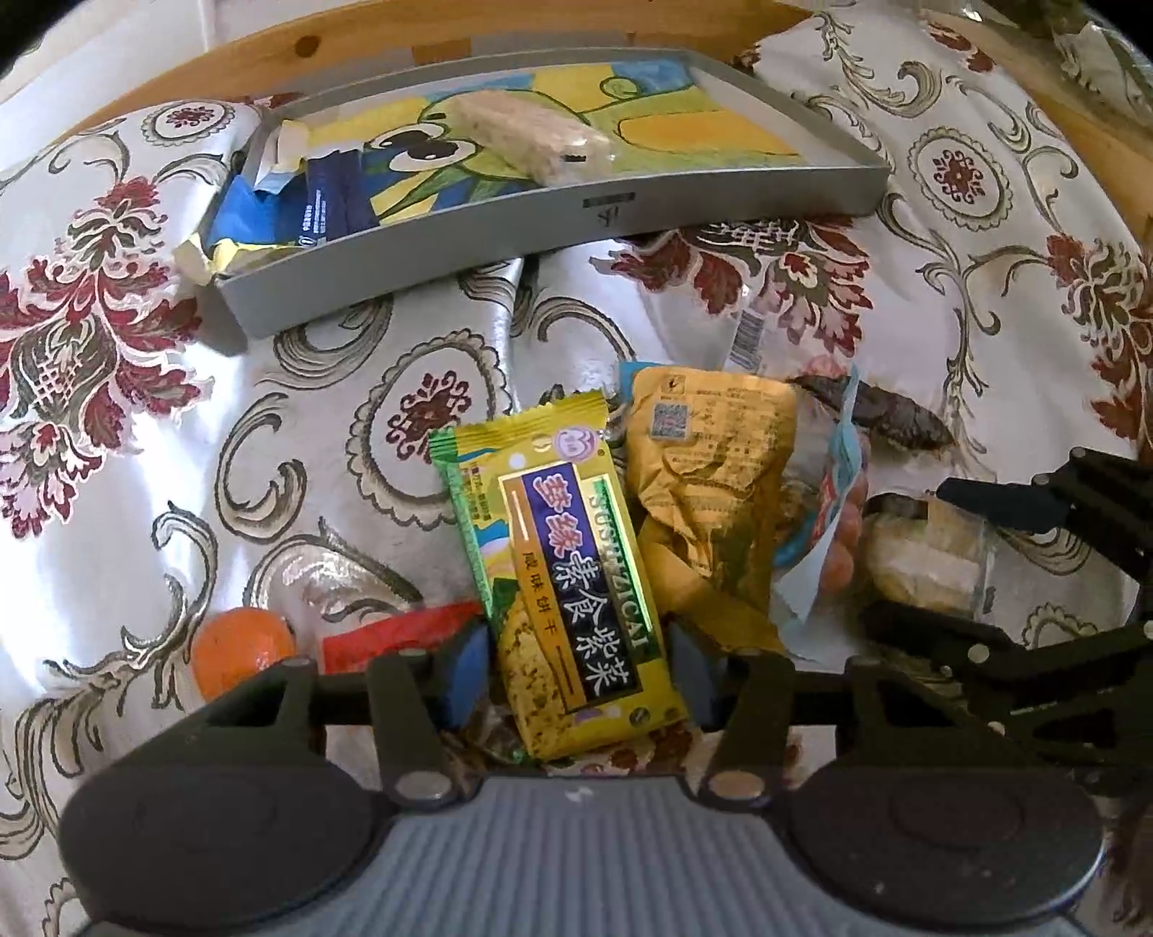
Cutting the print down the middle and keeping only the left piece, would you still have most of the floral white-and-maroon cloth located at column 181, row 470?
Answer: yes
Does the shallow grey rectangular tray located at column 842, row 177 appear somewhere other than left of the photo's centre?
Answer: yes
With the camera turning leftward, would whatever is at the centre of the current view leave the shot earlier or later than the shallow grey rectangular tray located at column 842, row 177?
Answer: later
To put the floral white-and-maroon cloth located at column 181, row 470 at the image centre by sliding the object itself, should it move left or right?
Answer: right
